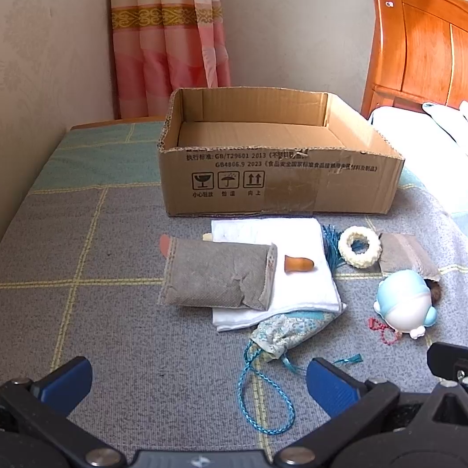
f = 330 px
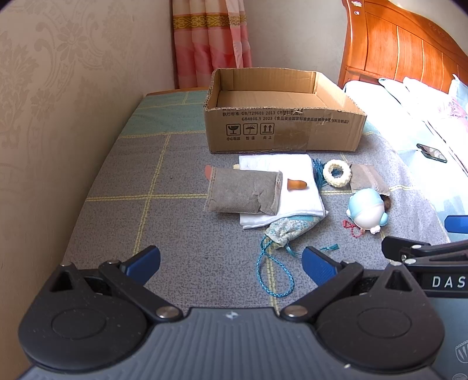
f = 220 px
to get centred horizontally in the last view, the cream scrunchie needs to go left.
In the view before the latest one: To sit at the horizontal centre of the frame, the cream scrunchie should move left.
